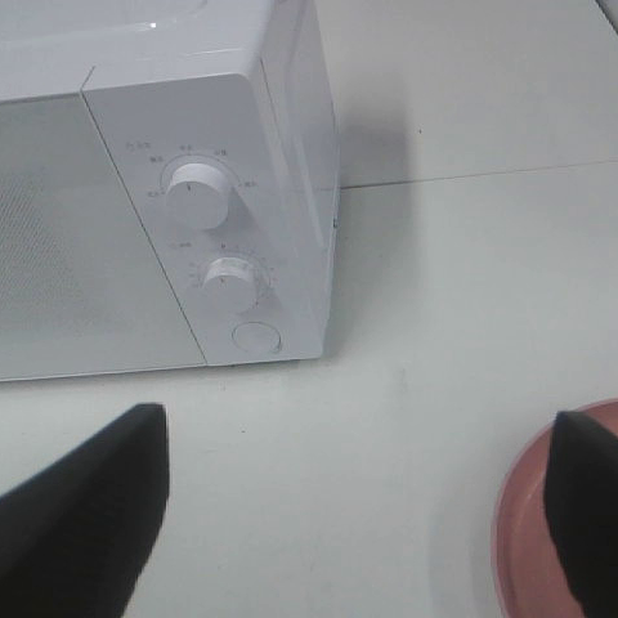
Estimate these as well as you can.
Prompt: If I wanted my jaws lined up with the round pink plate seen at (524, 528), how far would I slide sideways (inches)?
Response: right by 4.0

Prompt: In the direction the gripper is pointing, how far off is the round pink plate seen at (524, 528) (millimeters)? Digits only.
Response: 206

